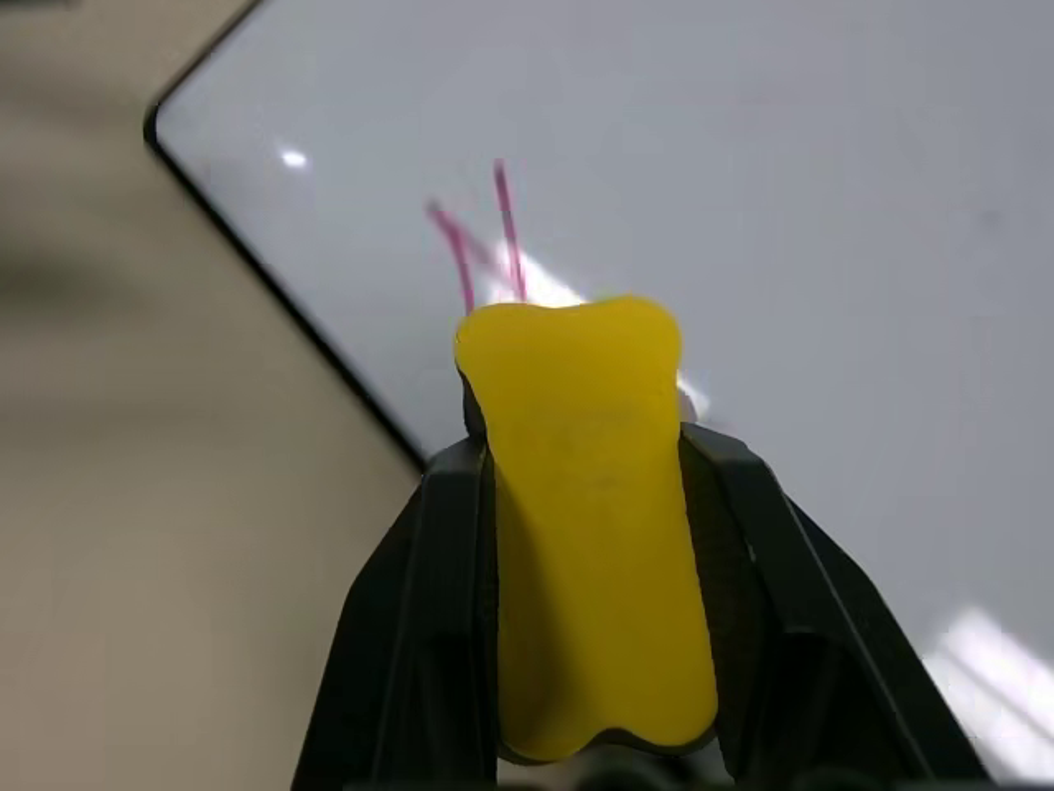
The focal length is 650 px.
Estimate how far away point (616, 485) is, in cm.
9.1
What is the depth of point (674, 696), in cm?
7.8
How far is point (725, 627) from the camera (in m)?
0.07
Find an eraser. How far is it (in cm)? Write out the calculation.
Location: (588, 495)
Edge pixels: (564, 307), (606, 728)
Apparent size = sqrt((606 - 564)^2 + (728 - 307)^2) = 423 px
Actual size: about 6.0 cm
Depth = focal length * actual size / apparent size = 650 * 6.0 / 423 = 9.2 cm
